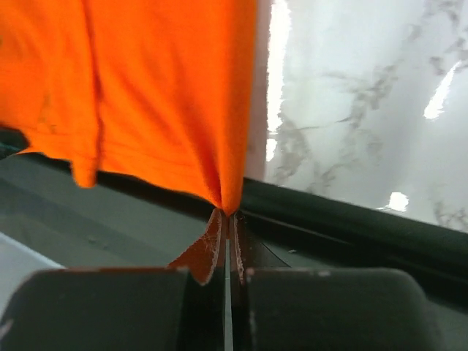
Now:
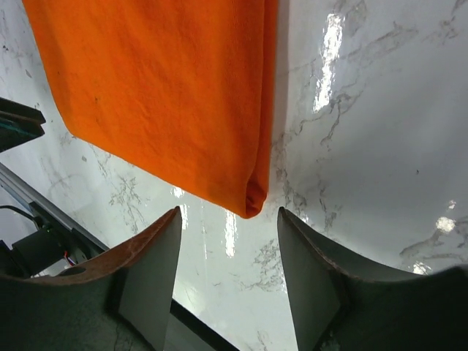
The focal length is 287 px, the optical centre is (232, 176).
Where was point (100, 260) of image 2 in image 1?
on the gripper
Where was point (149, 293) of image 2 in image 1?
on the gripper
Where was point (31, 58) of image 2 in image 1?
out of view
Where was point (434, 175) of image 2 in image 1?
out of view
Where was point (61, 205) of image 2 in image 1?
out of view
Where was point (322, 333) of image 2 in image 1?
on the gripper
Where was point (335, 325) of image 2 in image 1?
on the gripper
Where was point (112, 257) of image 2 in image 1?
on the gripper
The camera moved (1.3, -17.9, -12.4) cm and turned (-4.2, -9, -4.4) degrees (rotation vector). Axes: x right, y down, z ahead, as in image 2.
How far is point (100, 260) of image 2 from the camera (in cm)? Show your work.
Match in image 1: it moves with the camera, so can't triangulate
Depth by eye ≈ 8.3 cm
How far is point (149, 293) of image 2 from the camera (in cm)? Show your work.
Match in image 1: it moves with the camera, so can't triangulate
Depth by eye ≈ 9.1 cm
